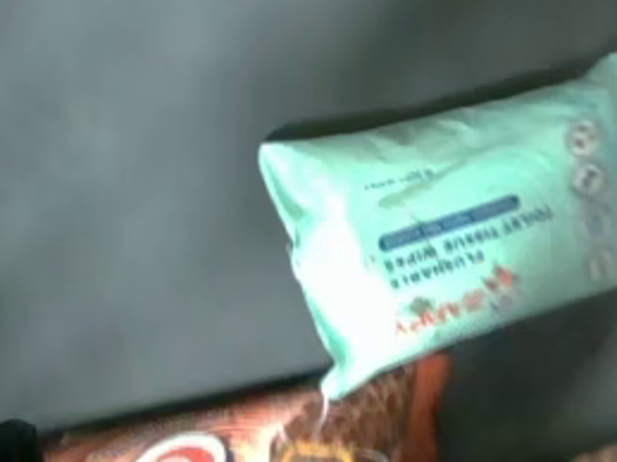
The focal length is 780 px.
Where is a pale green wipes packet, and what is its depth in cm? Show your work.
Position in the image: (470, 217)
Opposite edges: (445, 113), (504, 324)
Size in the image = √((504 - 445)² + (324 - 113)²) = 219 px
Real size ≈ 7.3 cm
Distance = focal length · real size / size in the image = 780 · 7.3 / 219 = 26.0 cm
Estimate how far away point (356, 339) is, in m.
0.24
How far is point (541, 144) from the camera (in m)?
0.25
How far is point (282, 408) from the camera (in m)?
0.24
